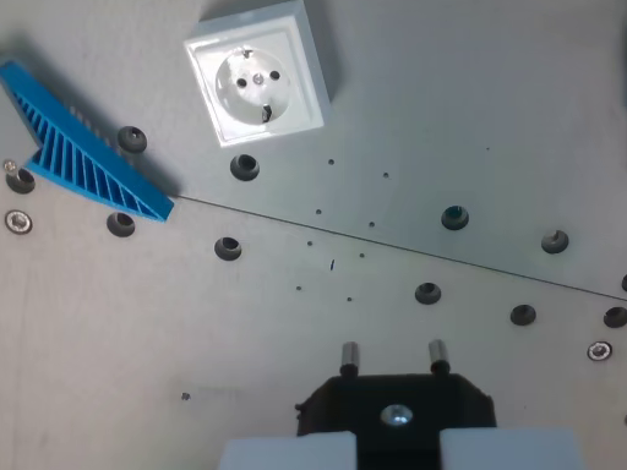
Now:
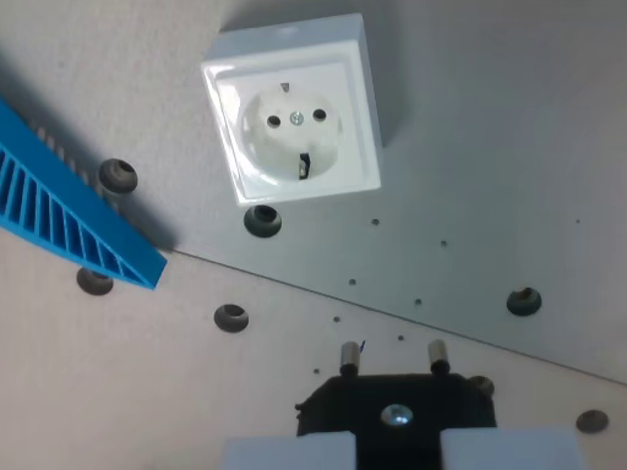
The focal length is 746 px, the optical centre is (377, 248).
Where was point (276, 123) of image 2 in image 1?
[243, 84]
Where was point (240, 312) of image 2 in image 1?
[235, 245]
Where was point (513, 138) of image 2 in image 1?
[428, 86]
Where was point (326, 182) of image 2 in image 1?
[282, 124]
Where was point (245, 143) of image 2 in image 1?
[220, 98]
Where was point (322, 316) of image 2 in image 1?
[298, 242]
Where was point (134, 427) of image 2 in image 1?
[159, 346]
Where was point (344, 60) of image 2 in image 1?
[286, 29]
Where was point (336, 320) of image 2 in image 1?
[309, 244]
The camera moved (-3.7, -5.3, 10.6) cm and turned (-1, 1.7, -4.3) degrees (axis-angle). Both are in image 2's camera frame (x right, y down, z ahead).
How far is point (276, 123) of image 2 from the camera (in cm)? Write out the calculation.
In image 1: (243, 84)
Lens distortion: small
Without the rotation = (243, 84) rotated by (1, -1.7, 4.3) degrees = (233, 59)
Parallax in y = 59 - 123 = -64 px
Pixels from centre = 59 - 248 = -189 px
Depth = (focal length × move down - pixels from centre × move ahead) / parallax = (746 × (-5.3) - (-189) × 10.6) / (-64) = (-3953.8 - (-2003.4)) / (-64) = -1950.4 / (-64) = 30.5 cm
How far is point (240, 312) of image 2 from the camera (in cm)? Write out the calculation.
In image 1: (235, 245)
Lens distortion: small
Without the rotation = (235, 245) rotated by (1, -1.7, 4.3) degrees = (213, 220)
Parallax in y = 220 - 312 = -92 px
Pixels from centre = 220 - 248 = -28 px
Depth = (focal length × move down - pixels from centre × move ahead) / parallax = (746 × (-5.3) - (-28) × 10.6) / (-92) = (-3953.8 - (-296.8)) / (-92) = -3657 / (-92) = 39.8 cm
